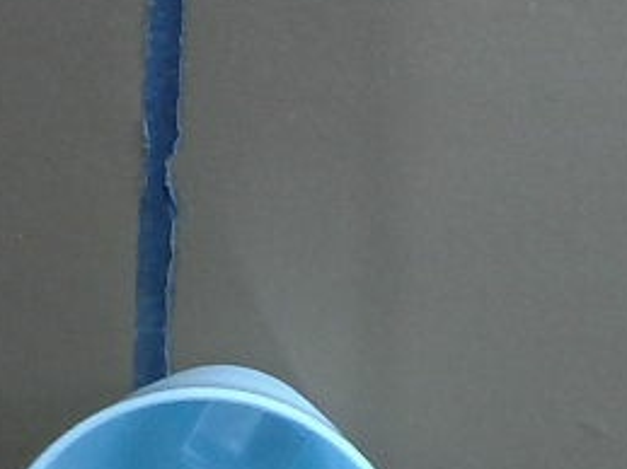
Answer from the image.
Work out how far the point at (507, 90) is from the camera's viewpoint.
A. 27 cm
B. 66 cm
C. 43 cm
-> A
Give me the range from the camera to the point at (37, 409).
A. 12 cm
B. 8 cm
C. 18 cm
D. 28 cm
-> D
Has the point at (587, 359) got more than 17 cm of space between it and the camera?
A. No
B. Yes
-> B
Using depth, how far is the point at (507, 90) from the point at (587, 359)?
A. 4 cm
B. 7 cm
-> B
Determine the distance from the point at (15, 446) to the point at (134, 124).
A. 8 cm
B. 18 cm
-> A
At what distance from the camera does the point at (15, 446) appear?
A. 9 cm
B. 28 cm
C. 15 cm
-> B
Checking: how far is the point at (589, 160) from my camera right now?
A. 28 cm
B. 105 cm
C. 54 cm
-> A
